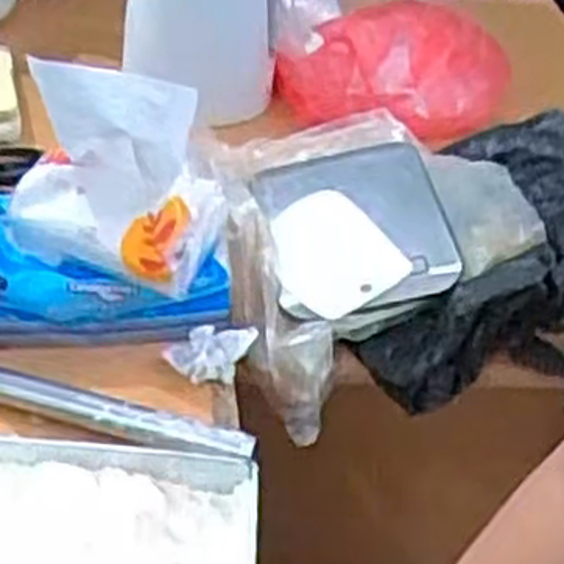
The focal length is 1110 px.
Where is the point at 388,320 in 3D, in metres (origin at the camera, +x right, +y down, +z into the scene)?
(0.074, 0.027, 0.778)

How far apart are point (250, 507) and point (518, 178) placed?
1.217ft

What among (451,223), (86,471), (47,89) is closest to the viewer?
(86,471)

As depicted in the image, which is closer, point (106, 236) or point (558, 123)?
point (106, 236)

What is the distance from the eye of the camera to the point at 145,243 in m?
0.735

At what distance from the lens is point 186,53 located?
1.119 meters

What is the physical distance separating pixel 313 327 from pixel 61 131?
0.709 feet

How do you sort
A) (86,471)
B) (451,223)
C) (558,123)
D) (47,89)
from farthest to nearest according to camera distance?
(558,123) > (451,223) > (47,89) > (86,471)

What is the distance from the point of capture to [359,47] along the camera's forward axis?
113.2 cm

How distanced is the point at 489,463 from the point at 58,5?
0.677 meters

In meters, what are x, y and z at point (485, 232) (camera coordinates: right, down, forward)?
(0.153, -0.037, 0.851)

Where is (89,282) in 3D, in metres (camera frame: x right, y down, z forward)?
(-0.131, 0.001, 0.755)

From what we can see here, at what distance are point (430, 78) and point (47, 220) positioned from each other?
0.447 meters

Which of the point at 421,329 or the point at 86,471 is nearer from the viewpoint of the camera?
the point at 86,471

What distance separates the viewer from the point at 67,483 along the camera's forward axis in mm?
653

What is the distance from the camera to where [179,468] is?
0.666 metres

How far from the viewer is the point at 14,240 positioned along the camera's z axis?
30.06 inches

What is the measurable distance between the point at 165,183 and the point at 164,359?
0.127m

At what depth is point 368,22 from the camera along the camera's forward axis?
3.831 ft

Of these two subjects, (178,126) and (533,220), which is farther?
(533,220)

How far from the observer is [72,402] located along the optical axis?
718 mm

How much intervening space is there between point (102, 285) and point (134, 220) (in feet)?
0.169

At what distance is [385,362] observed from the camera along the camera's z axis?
31.24 inches
